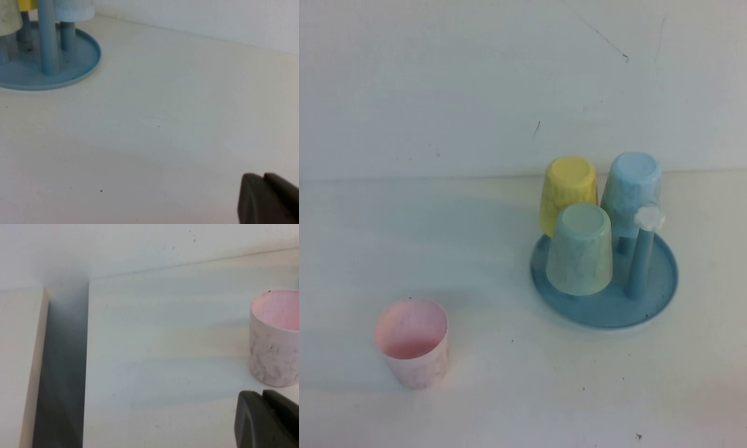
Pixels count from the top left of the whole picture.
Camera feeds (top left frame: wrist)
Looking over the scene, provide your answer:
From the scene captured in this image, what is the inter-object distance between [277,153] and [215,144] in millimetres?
78

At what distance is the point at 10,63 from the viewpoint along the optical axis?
0.40 m

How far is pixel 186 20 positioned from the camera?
56.1 centimetres

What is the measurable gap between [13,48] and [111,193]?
11.61 inches

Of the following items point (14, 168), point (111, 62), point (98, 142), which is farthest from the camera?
point (111, 62)

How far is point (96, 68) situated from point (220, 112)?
7.70 inches

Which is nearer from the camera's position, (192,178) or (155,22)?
(192,178)

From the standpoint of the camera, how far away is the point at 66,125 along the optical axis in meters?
0.33

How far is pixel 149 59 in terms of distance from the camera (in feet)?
1.56

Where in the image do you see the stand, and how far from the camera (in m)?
(70, 70), 0.410 m

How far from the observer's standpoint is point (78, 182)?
272mm

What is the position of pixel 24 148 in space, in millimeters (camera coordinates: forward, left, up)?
(294, 128, -30)

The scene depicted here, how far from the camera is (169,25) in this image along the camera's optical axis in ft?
1.87

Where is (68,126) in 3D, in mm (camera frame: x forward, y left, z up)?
(327, 91, -9)

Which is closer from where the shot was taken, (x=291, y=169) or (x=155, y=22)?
(x=291, y=169)

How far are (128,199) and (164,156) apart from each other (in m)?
0.07

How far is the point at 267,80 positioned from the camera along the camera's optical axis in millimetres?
481

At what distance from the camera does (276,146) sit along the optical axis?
357 millimetres
